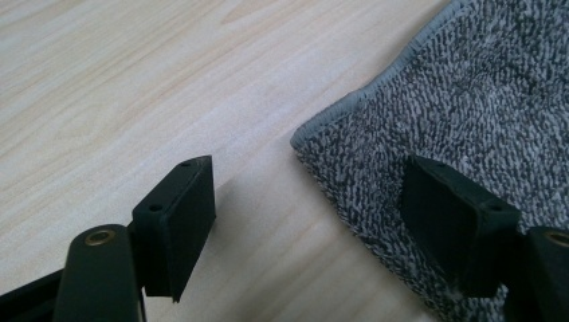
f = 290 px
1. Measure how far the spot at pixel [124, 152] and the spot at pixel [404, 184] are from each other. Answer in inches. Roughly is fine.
Roughly 4in
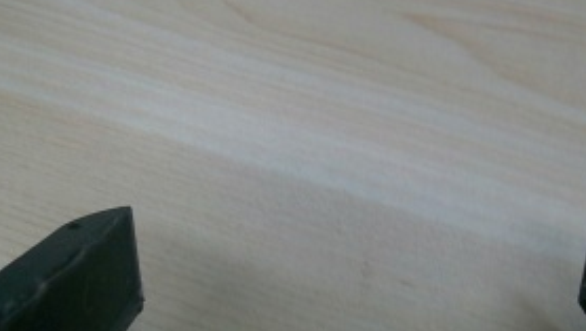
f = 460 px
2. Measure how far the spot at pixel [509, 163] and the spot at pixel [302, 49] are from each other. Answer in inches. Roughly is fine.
Roughly 3in
